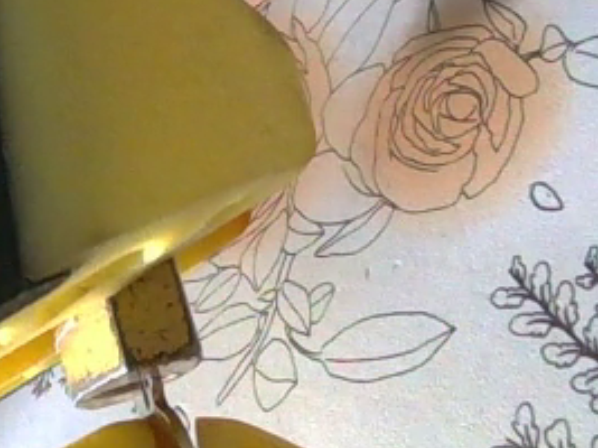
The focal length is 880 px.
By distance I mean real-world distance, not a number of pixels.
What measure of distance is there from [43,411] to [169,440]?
0.090 metres

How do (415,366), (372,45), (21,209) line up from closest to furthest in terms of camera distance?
1. (21,209)
2. (415,366)
3. (372,45)

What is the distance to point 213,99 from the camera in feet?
0.236

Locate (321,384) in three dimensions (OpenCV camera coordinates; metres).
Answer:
(0.003, 0.021, 0.119)

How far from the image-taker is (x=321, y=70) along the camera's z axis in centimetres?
13.7

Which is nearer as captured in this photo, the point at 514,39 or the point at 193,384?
the point at 514,39

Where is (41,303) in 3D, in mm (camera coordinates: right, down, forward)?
(-19, 6, 64)

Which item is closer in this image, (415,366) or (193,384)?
(415,366)

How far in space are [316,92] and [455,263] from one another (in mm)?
40

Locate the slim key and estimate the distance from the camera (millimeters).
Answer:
(169, 442), 86 millimeters

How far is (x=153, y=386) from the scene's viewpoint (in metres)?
0.086

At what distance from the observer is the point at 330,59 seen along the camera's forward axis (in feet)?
0.447

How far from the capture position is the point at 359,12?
13.5 cm

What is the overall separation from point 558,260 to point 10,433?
0.118 meters

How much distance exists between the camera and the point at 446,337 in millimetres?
108

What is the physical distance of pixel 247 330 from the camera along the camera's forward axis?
132mm

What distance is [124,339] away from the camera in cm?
7.8
